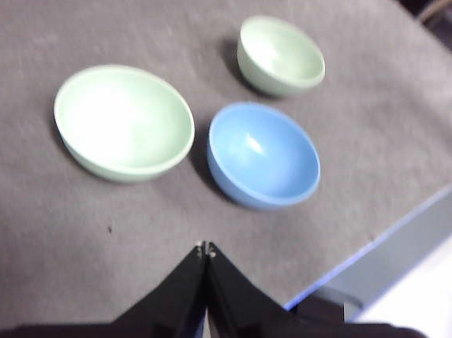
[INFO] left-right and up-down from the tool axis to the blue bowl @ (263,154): 76 mm to the right, 57 mm down.
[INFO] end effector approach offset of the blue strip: 279 mm.
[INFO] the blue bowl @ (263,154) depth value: 464 mm.
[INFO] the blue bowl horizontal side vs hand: Right.
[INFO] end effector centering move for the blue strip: 193 mm to the right, 177 mm down.
